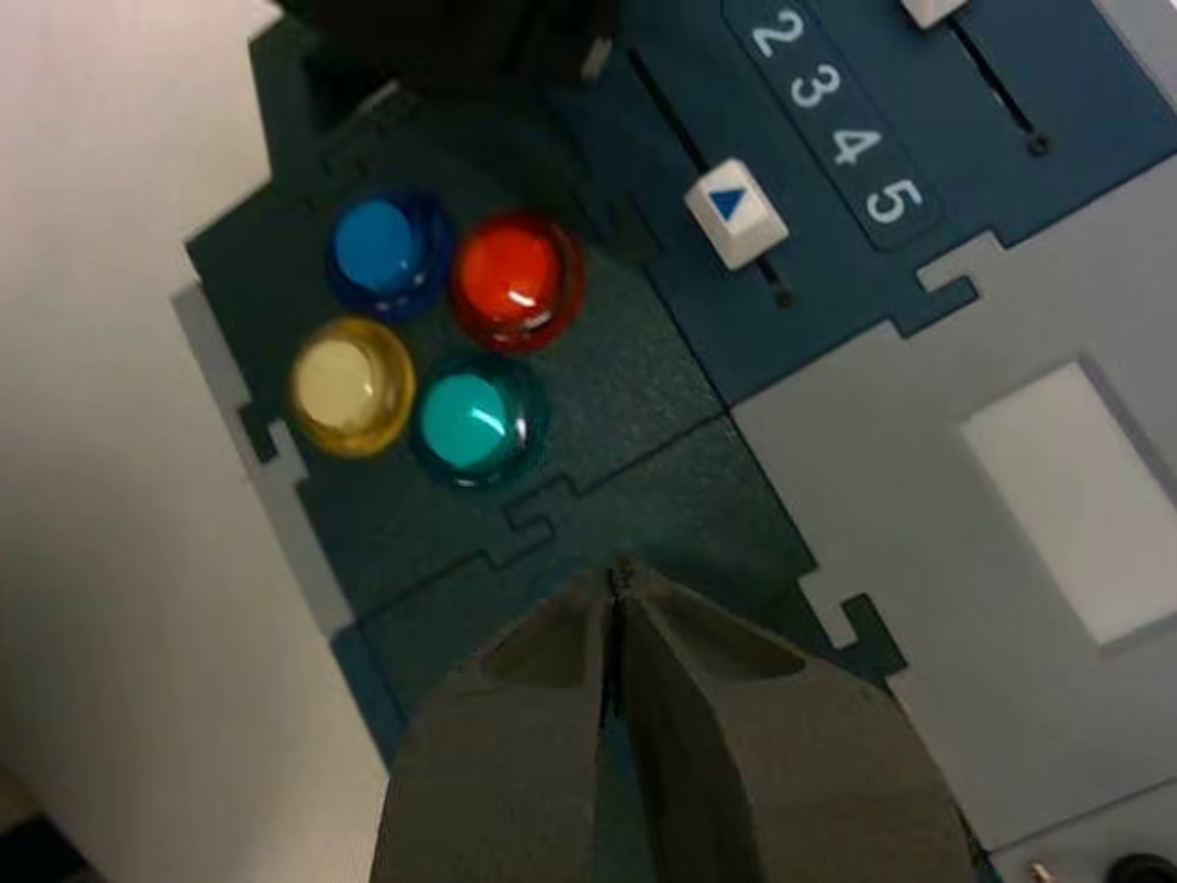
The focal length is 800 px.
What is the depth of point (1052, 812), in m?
0.150
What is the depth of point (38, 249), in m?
0.331
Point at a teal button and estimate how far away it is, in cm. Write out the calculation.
Position in the image: (464, 421)
Opposite edges: (433, 387), (496, 450)
Span in pixels = √((496 - 433)² + (450 - 387)²) = 89 px
True span ≈ 2.0 cm
Depth = focal length · true span / span in pixels = 800 · 2.0 / 89 = 18.0 cm
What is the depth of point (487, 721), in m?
0.078
